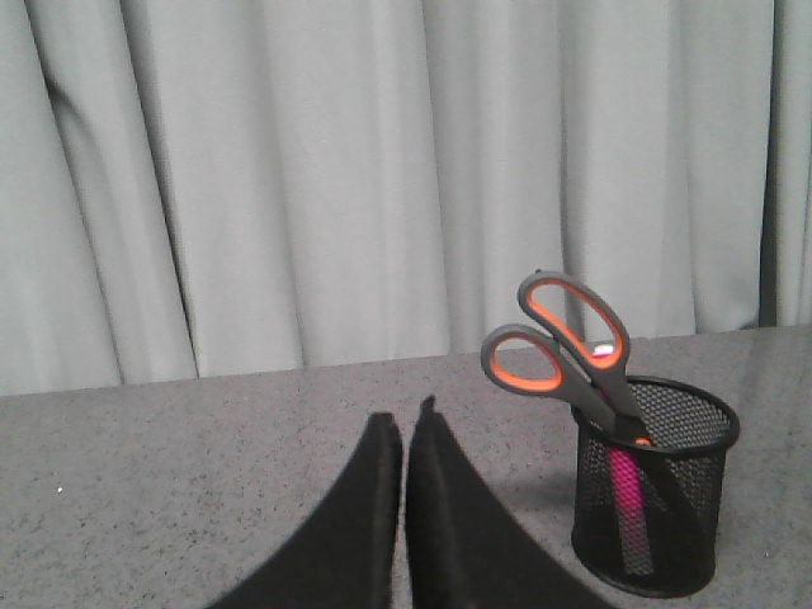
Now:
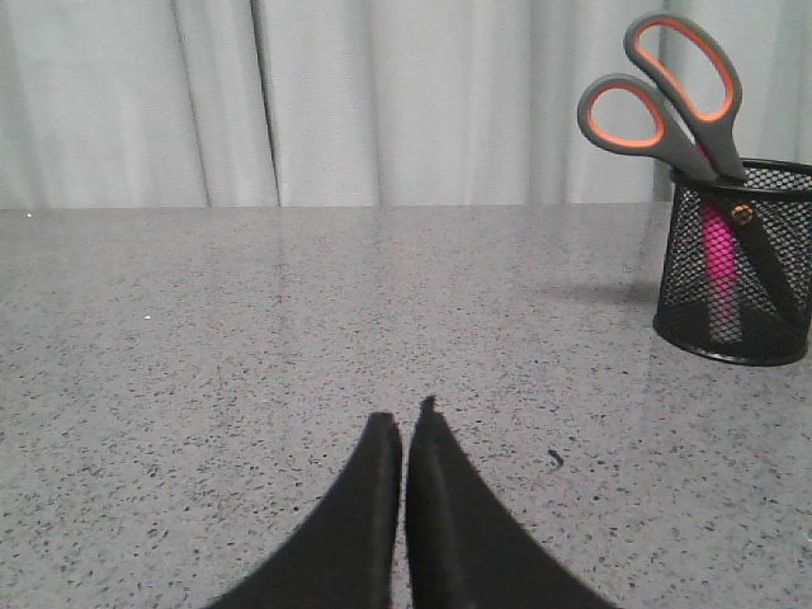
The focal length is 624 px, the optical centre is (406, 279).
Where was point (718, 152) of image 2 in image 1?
[614, 394]
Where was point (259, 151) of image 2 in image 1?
[174, 326]
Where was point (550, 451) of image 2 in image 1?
out of view
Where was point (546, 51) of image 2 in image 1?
[455, 211]
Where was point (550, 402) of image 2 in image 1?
out of view
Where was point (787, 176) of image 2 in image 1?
[680, 397]
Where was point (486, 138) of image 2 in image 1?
[404, 297]
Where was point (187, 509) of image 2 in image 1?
out of view
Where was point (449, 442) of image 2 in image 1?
on the gripper
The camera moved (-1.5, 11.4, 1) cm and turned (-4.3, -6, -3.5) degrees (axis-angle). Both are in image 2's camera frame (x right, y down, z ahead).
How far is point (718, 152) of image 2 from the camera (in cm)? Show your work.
Same point in image 1: (614, 394)
Lens distortion: small
Corrected for the turn = (614, 394) rotated by (4.3, 6, 3.5) degrees = (680, 365)
Parallax in y = 365 − 152 = 213 px
Pixels from centre = 365 − 279 = 86 px
Depth = (focal length × move down − pixels from centre × move ahead) ÷ parallax = (624 × 11.4 − 86 × 1) ÷ 213 = (7113.6 − 86) ÷ 213 = 7027.6 ÷ 213 = 33.0 cm
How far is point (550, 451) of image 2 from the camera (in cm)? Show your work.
Same point in image 1: out of view, so can't triangulate
Estimated depth ≈ 26.8 cm
